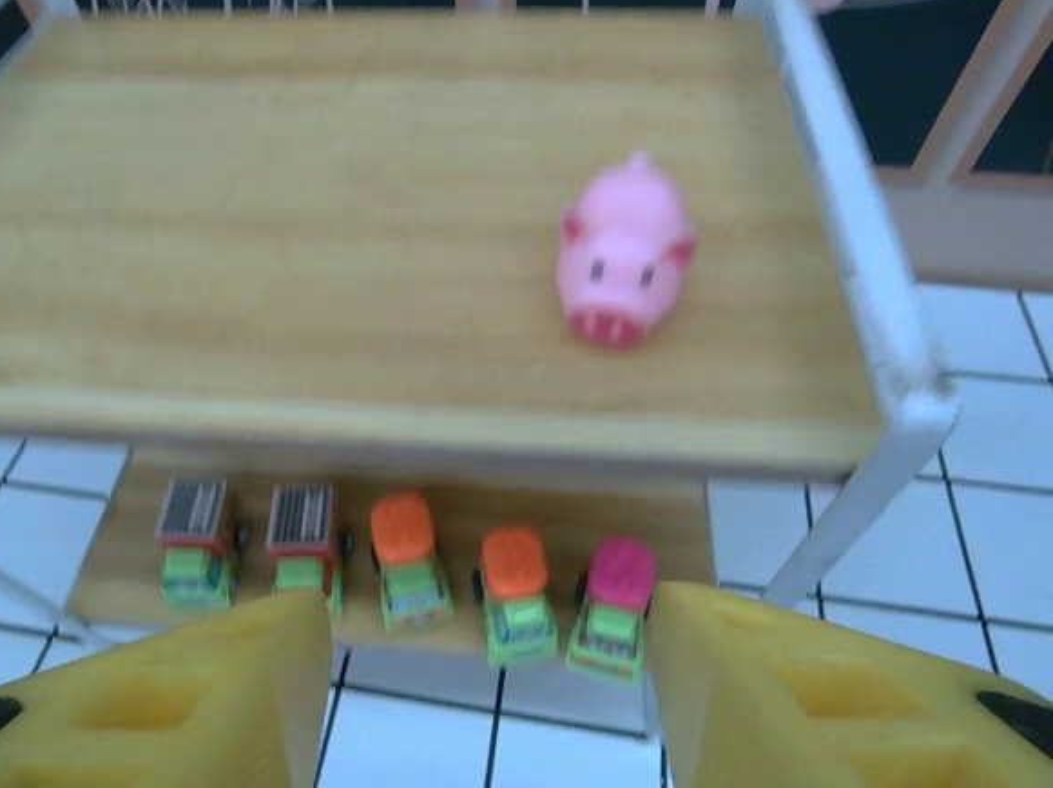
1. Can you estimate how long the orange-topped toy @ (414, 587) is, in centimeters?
5.4 centimetres.
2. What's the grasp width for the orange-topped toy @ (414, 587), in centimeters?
2.7 centimetres.
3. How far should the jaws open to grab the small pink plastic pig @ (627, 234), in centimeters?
4.0 centimetres.
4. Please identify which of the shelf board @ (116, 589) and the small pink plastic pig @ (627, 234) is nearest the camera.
The small pink plastic pig.
